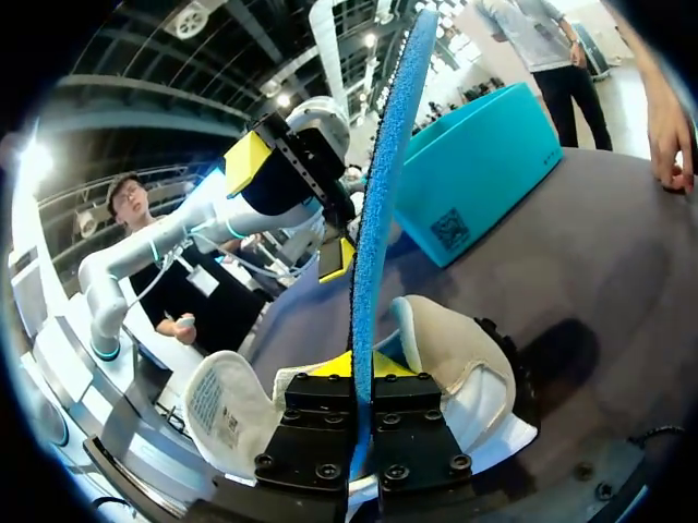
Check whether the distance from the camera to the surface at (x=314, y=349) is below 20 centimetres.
Nope.
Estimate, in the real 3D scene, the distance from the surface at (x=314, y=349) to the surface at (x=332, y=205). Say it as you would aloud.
Twenty-seven centimetres.
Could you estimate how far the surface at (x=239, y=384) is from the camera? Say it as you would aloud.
Eleven centimetres.
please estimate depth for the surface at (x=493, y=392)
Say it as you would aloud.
Eight centimetres.
